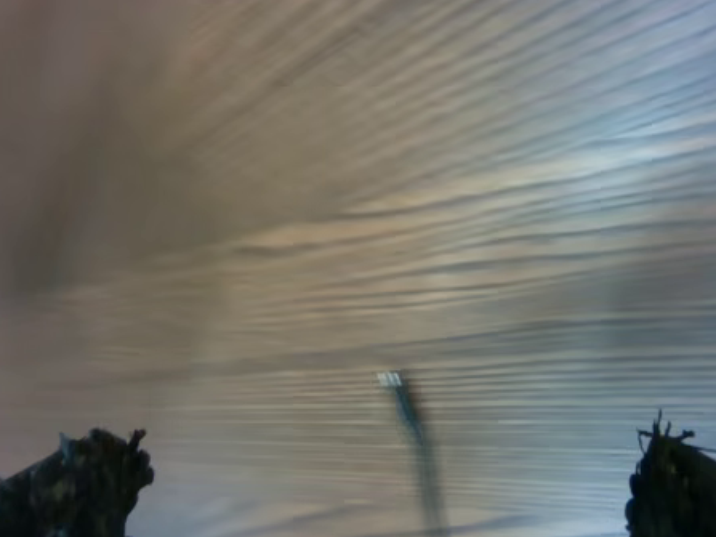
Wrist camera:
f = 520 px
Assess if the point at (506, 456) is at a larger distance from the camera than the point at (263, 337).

No

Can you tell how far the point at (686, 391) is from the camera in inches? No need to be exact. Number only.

8

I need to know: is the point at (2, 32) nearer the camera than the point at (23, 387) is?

Yes

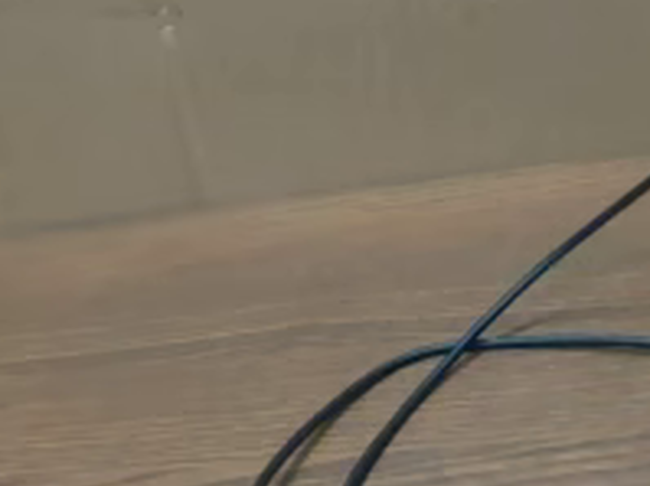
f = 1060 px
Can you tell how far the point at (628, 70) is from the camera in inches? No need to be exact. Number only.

24

